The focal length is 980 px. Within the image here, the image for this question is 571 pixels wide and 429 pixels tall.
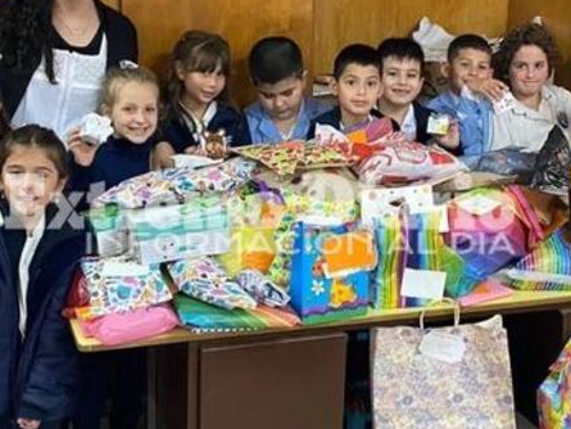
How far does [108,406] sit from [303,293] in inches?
48.1

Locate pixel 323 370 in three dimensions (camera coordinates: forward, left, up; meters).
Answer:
(2.45, -0.10, -0.39)

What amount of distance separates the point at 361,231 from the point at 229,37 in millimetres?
1151

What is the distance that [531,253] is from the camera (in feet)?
8.58

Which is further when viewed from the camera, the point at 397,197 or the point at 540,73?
the point at 540,73

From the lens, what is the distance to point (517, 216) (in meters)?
2.58

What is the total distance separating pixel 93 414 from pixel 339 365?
0.85m

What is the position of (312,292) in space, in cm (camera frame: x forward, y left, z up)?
(233, -6, -19)

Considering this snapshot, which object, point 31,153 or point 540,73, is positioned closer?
point 31,153

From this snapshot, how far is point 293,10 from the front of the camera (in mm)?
3316

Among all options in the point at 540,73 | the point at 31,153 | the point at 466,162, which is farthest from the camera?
the point at 540,73

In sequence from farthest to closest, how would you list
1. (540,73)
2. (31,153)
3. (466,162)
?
(540,73), (466,162), (31,153)

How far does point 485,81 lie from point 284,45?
729mm

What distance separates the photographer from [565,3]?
362 centimetres

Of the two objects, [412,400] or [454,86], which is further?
[454,86]

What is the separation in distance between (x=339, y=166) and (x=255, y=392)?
62 cm

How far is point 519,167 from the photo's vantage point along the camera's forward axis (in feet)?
8.90

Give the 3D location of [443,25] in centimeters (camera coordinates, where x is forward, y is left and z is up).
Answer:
(398, -64, 77)

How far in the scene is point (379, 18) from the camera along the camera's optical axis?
389cm

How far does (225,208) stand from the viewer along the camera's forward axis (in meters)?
2.38

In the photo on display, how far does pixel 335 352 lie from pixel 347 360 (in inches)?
14.3

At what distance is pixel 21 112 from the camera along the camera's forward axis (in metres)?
2.89

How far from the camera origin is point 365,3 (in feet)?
12.7
